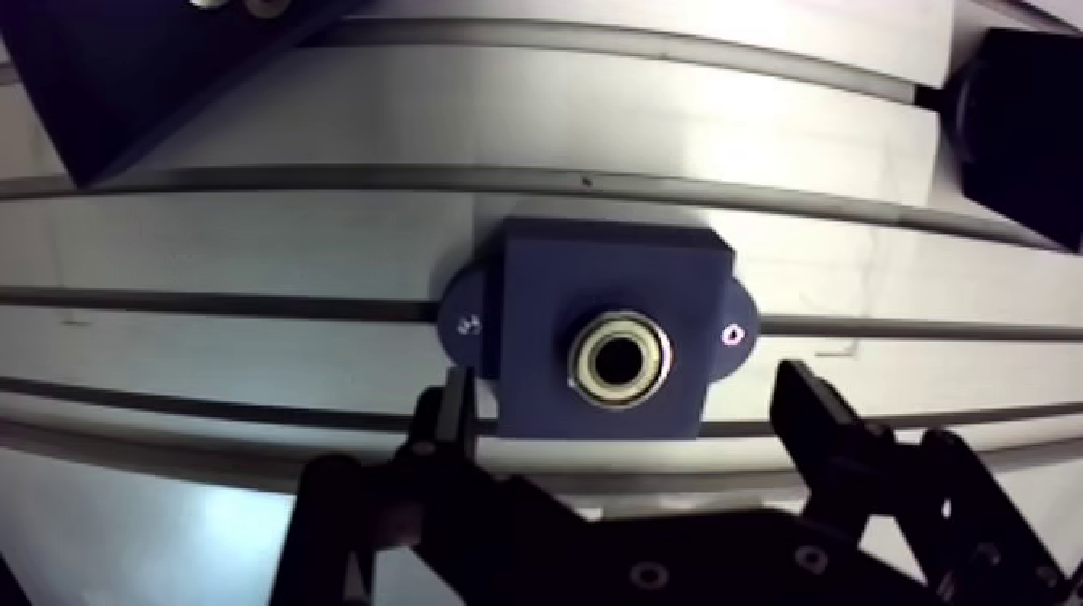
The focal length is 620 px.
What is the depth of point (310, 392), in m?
0.238
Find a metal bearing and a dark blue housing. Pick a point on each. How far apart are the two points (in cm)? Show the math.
Metal bearing: pixel (622, 358), depth ≈ 19.9 cm
Dark blue housing: pixel (542, 290), depth ≈ 19.5 cm
Gap across the image ≈ 3.4 cm
Depth gap = 19.9 - 19.5 = 0.4 cm
Straight-line distance = √(gap across the image² + depth gap²) = √(3.4² + 0.4²) = 3.4 cm
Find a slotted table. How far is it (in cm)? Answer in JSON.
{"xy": [240, 226], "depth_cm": 20.9}
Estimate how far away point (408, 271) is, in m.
0.218
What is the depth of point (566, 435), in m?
0.217
